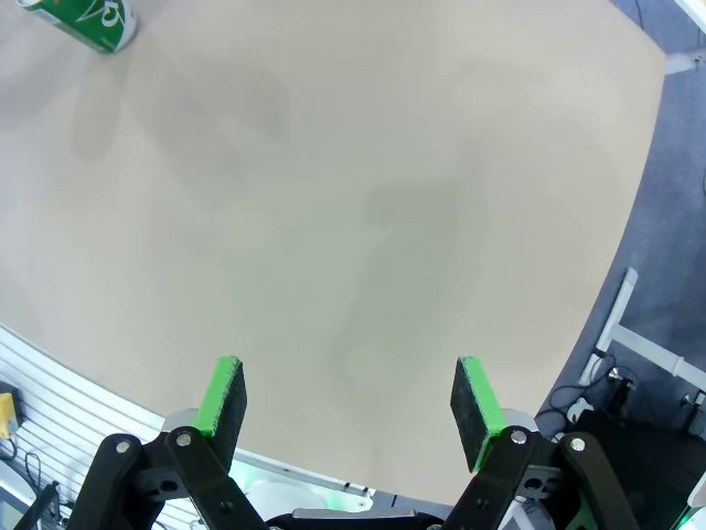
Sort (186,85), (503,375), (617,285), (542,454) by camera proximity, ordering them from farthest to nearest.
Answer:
(617,285)
(503,375)
(186,85)
(542,454)

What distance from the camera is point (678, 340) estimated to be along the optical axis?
1.38 meters

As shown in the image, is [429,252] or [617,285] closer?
[429,252]

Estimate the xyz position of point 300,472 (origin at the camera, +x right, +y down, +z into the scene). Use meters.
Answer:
(-0.063, 0.237, 0.433)

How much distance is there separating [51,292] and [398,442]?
1.277ft

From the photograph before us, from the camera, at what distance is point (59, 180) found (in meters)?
0.31

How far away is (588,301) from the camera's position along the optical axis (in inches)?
14.37

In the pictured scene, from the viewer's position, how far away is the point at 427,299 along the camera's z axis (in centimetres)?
35.0

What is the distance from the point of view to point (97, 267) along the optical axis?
32.6 centimetres

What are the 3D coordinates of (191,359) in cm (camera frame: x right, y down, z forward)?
(-15.2, 8.1, 34.7)

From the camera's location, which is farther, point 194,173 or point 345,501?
point 345,501

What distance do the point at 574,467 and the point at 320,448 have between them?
334 millimetres

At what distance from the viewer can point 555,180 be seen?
1.110 ft

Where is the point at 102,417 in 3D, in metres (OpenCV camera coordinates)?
(-0.374, 0.216, 0.485)

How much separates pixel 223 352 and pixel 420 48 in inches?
12.82

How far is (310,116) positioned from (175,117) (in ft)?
0.39

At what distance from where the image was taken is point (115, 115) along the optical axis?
0.30 metres

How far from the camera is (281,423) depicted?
1.198 feet

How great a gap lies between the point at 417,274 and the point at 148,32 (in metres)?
0.34

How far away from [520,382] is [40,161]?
539mm

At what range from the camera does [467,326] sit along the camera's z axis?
0.36m

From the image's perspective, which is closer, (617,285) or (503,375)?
(503,375)

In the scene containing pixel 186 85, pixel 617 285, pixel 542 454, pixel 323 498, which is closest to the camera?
pixel 542 454
